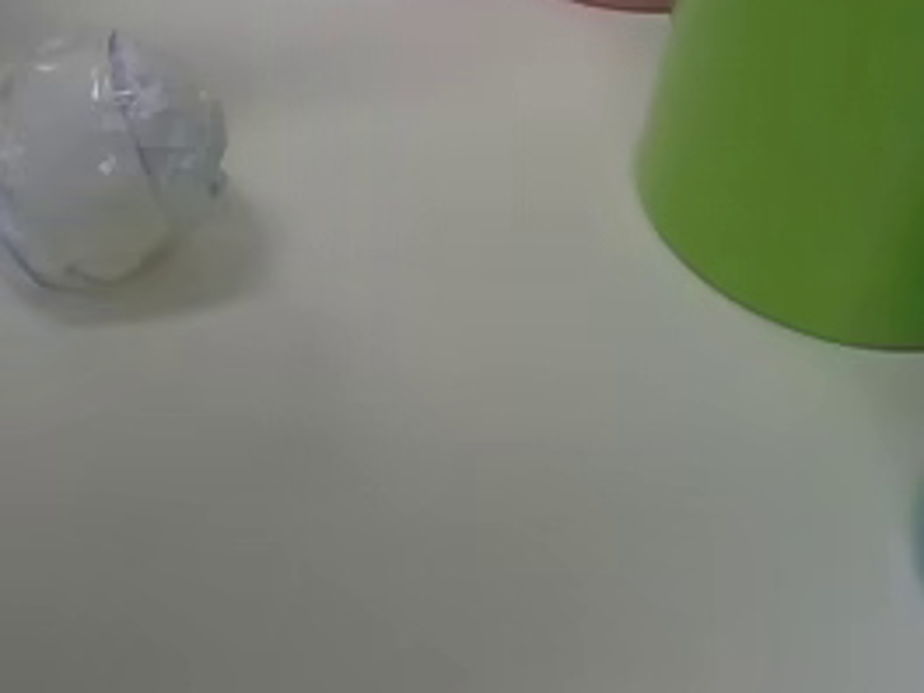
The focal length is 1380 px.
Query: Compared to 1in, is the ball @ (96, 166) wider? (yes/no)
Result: Yes
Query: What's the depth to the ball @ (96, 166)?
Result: 372mm
